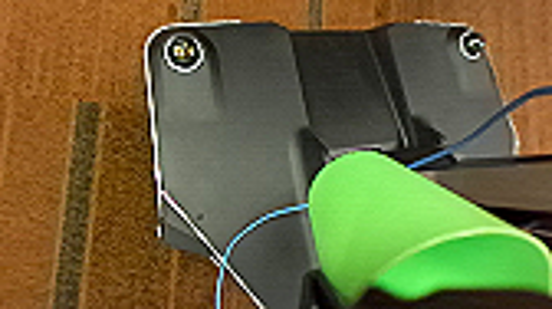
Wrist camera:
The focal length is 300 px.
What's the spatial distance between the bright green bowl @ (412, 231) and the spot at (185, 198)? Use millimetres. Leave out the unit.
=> 323
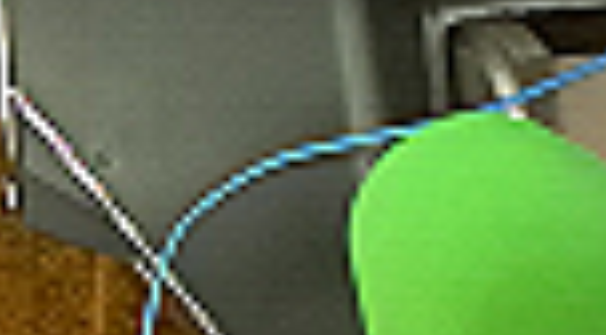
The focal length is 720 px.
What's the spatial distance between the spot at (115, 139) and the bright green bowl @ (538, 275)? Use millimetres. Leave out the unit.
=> 286
